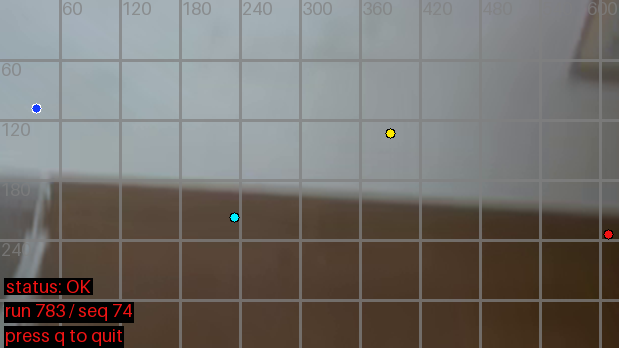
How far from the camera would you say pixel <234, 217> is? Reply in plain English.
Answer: The camera is separated from pixel <234, 217> by 57.0 cm.
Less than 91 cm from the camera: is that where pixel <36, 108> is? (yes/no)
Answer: Yes.
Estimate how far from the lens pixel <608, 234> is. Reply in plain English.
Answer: From where the picture was taken, pixel <608, 234> is about 65.1 cm away.
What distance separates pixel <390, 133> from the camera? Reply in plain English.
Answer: Looking through the camera, pixel <390, 133> is about 63.8 cm away.
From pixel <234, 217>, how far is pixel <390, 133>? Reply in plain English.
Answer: The Euclidean distance from pixel <234, 217> to pixel <390, 133> measures 17.2 cm.
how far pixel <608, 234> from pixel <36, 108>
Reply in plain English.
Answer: Between pixel <608, 234> and pixel <36, 108>, the distance is 54.2 cm.
